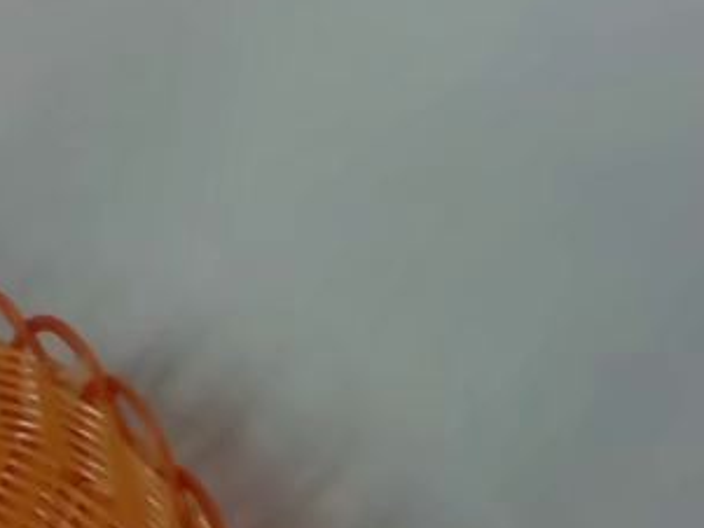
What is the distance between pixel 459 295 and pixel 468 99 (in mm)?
64

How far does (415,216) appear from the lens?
1.197 ft

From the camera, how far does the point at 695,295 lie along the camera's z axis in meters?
0.32

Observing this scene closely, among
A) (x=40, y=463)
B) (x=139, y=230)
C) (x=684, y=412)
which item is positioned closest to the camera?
(x=684, y=412)

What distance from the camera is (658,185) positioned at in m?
0.34

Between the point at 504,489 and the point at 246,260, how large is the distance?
0.343 feet

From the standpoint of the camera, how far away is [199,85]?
42.6 centimetres

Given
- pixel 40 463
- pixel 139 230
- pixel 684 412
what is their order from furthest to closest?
pixel 139 230
pixel 40 463
pixel 684 412

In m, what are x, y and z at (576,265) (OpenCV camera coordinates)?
(0.053, 0.000, 0.337)

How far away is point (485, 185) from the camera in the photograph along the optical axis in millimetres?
362

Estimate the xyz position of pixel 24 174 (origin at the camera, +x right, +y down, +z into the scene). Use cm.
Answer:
(-10.1, -2.8, 43.4)

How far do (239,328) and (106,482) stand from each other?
0.06m

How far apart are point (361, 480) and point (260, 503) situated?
26mm

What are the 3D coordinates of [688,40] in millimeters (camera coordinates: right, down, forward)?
(85, -56, 364)

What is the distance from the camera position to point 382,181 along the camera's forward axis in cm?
37.6

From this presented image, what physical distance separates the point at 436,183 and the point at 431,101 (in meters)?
0.03

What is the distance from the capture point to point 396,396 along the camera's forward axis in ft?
1.10

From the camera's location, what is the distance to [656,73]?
0.36m

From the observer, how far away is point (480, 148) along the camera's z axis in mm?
369

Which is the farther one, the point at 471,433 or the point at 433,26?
the point at 433,26

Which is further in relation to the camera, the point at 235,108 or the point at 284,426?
the point at 235,108

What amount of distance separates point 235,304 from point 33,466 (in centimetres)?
6.7
